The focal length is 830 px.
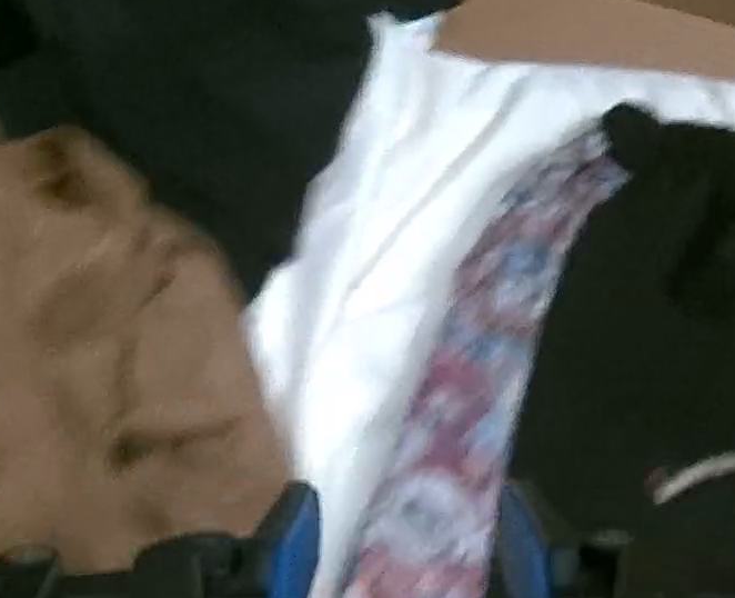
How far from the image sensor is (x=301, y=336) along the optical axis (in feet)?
1.22

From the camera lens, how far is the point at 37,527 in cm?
25.5

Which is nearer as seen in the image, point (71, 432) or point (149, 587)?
point (149, 587)

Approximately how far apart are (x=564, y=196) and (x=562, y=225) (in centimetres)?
2.0

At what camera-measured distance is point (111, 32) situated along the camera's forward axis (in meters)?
0.38

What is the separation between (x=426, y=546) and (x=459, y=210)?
0.17 meters

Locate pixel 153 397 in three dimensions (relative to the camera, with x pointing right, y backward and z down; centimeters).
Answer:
(-8.2, -30.7, 3.8)

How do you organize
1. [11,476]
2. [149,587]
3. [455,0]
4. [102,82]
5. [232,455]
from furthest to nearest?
[455,0] > [102,82] > [232,455] > [11,476] > [149,587]

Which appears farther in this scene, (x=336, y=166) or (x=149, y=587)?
(x=336, y=166)

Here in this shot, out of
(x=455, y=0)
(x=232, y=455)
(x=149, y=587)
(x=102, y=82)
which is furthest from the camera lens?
(x=455, y=0)

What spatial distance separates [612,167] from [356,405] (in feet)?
0.63

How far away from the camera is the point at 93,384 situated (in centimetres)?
30.6

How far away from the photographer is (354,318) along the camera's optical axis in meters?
0.38

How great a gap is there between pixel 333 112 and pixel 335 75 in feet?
0.06

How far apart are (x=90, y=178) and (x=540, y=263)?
0.21 m

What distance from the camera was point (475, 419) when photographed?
346mm

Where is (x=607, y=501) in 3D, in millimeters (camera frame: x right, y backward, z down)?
(99, -323, 84)

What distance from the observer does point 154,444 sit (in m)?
0.30

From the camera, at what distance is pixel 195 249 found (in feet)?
1.18

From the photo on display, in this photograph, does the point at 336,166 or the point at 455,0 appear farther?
the point at 455,0

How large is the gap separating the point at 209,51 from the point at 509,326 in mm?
191

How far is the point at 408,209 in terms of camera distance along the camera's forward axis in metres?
0.41

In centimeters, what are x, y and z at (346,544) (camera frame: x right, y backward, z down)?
(-0.9, -32.2, 9.9)
